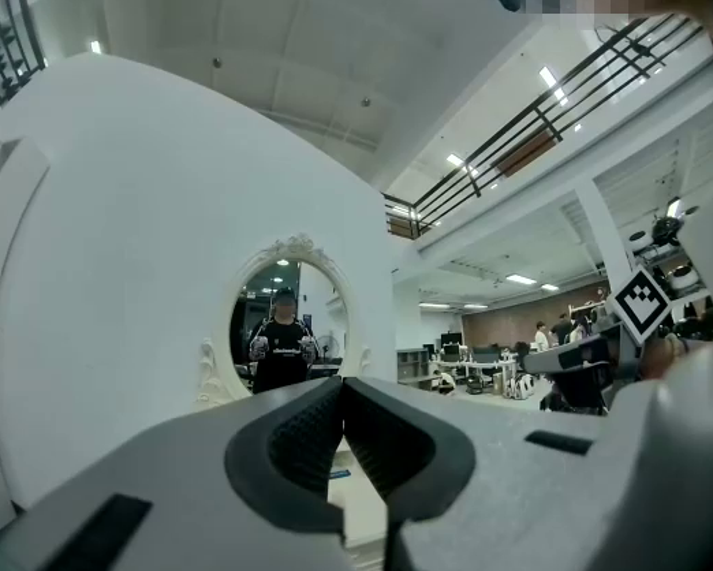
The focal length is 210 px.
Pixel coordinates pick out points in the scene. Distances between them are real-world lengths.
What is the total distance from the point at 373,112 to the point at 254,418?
16.489 ft

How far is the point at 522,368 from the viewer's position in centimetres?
473.1

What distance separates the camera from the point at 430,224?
134.13 inches

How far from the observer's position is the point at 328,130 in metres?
3.929

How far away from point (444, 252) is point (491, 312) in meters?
3.975

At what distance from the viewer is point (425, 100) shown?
300.0 centimetres

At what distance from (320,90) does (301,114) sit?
2.244ft

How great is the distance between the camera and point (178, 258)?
562 millimetres

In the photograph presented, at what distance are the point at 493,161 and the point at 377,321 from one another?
313.5 cm

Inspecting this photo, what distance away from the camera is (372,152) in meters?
4.567

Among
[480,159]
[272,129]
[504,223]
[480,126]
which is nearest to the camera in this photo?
[272,129]

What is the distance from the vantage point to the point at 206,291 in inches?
23.44

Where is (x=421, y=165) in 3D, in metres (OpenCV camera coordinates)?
(1.659, -2.959, 4.636)

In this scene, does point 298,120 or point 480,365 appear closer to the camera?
point 298,120

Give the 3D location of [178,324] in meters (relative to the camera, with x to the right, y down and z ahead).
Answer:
(-0.572, 0.132, 0.526)

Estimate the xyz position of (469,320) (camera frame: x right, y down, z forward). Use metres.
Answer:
(3.309, 1.028, 5.714)

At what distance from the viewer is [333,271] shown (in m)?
0.831

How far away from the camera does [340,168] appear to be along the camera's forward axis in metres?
1.064

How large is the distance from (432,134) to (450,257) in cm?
248.2

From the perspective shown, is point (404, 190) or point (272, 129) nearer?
point (272, 129)

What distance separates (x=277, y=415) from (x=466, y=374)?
6.467 m

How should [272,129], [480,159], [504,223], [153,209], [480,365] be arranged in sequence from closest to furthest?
[153,209] < [272,129] < [504,223] < [480,159] < [480,365]

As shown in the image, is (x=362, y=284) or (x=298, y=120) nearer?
(x=362, y=284)
